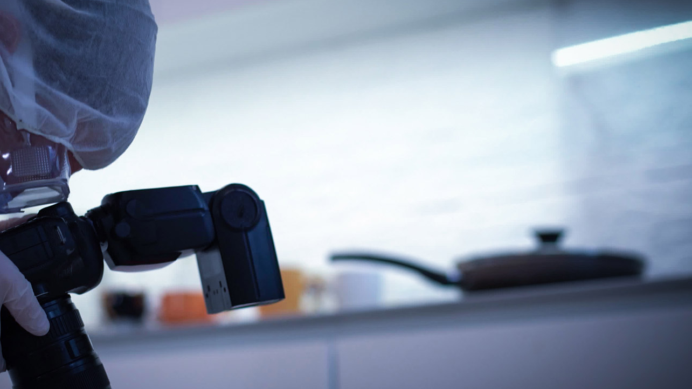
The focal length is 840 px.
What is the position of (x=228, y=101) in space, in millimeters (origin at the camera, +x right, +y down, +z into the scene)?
(-304, -241, 2150)

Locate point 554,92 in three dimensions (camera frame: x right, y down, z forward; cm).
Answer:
(46, -22, 190)

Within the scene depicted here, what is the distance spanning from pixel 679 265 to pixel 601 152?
0.28 m

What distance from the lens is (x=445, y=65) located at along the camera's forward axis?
6.57 ft

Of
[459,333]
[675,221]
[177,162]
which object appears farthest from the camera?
[177,162]

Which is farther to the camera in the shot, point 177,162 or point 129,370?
point 177,162

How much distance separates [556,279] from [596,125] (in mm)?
540

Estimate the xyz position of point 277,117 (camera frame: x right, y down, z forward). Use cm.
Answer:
(-17, -20, 212)

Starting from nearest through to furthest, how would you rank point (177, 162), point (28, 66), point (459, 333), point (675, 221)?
point (28, 66), point (459, 333), point (675, 221), point (177, 162)

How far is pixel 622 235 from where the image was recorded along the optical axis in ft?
5.91

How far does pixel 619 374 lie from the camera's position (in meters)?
1.27

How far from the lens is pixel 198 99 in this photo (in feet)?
7.07

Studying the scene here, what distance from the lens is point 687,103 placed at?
1777 millimetres

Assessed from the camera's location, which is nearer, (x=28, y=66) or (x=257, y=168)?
(x=28, y=66)

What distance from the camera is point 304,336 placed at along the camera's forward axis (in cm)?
149

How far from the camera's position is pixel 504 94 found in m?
1.94

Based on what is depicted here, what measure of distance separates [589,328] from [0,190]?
3.04 feet

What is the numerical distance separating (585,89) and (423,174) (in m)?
0.39

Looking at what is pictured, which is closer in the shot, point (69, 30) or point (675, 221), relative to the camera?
point (69, 30)

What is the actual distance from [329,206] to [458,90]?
412 mm

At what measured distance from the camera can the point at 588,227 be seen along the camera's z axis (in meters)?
1.83

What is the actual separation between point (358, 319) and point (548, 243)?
14.5 inches

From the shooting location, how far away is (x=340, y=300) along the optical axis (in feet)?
5.65
